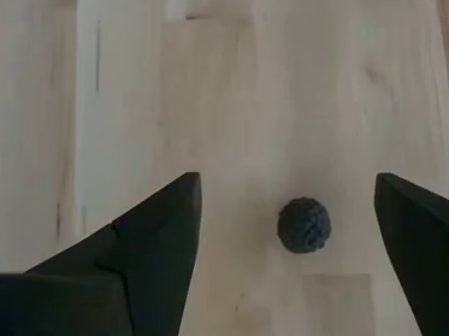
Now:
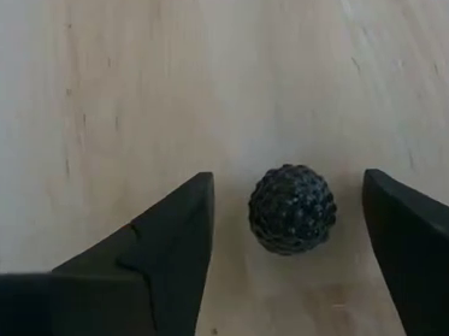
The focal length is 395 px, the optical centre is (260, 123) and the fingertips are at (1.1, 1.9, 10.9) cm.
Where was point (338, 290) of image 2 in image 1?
[325, 279]
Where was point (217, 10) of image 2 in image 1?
[266, 81]
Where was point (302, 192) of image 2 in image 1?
[313, 217]
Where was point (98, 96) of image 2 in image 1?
[175, 129]
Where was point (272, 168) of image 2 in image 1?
[294, 197]
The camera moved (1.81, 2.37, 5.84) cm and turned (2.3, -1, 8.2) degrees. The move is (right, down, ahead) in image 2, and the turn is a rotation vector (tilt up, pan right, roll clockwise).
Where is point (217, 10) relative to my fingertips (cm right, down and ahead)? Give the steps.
Match in image 1: (266, 81)
Lens distortion: small
Corrected for the turn = (266, 81) rotated by (-2.3, 1, -8.2) degrees = (268, 96)
Shift in y = 96 - 10 = 86 px
Pixels from centre = 96 - 123 = -27 px
Depth = (focal length · move down - pixels from centre · move ahead) / shift = (395 · 2.37 - (-27) · 5.84) / 86 = (936.15 - (-157.68)) / 86 = 1093.83 / 86 = 12.7 cm
Right of the camera = (x - centre x) · depth / focal length = (217 - 260) · 12.7 / 395 = -1.4 cm
Down from the camera = (y - centre y) · depth / focal length = (10 - 123) · 12.7 / 395 = -3.6 cm
From the fingertips = (right, down, depth) - fingertips = (-1.4, -3.6, 12.7) - (1.1, 1.9, 10.9) = (-2.5, -5.5, 1.8) cm
If I closed now, would that point be between the fingertips? no
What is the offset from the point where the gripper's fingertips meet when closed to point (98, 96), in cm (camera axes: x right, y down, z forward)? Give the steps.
Match in image 1: (175, 129)
Lens distortion: small
Corrected for the turn = (175, 129) rotated by (-2.3, 1, -8.2) degrees = (185, 156)
Shift in x = 185 - 98 = 87 px
Pixels from centre = 185 - 260 = -75 px
Depth = (focal length · move right - pixels from centre · move ahead) / shift = (395 · 1.81 - (-75) · 5.84) / 87 = (714.95 - (-438)) / 87 = 1152.95 / 87 = 13.3 cm
Right of the camera = (x - centre x) · depth / focal length = (98 - 260) · 13.3 / 395 = -5.5 cm
Down from the camera = (y - centre y) · depth / focal length = (96 - 123) · 13.3 / 395 = -0.9 cm
From the fingertips = (right, down, depth) - fingertips = (-5.5, -0.9, 13.3) - (1.1, 1.9, 10.9) = (-6.6, -2.8, 2.4) cm
If I closed now, would that point be between the fingertips? no
